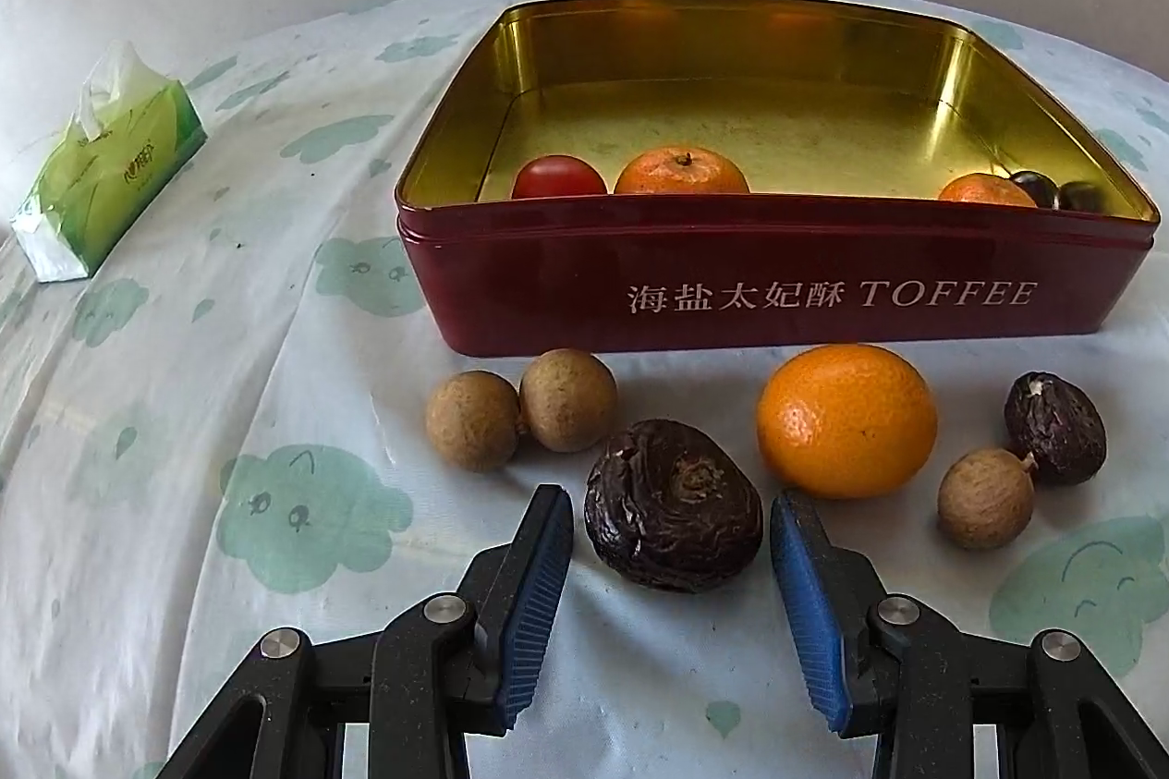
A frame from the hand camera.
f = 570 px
Quick check: width of the dark wrinkled fruit near (673, 513) in m?
roughly 0.036 m
What's the camera depth reading for the tomato in m?
roughly 0.170 m
